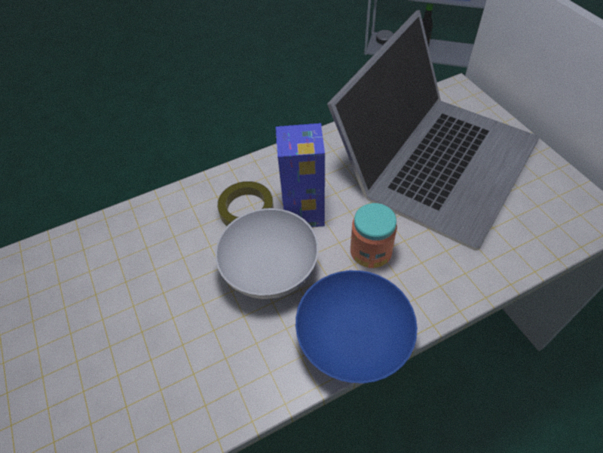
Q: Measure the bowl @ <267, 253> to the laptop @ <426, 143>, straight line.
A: 427 mm
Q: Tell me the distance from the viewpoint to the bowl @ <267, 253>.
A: 874 mm
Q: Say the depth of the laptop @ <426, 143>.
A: 1014 mm
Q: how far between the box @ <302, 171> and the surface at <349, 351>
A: 302 mm
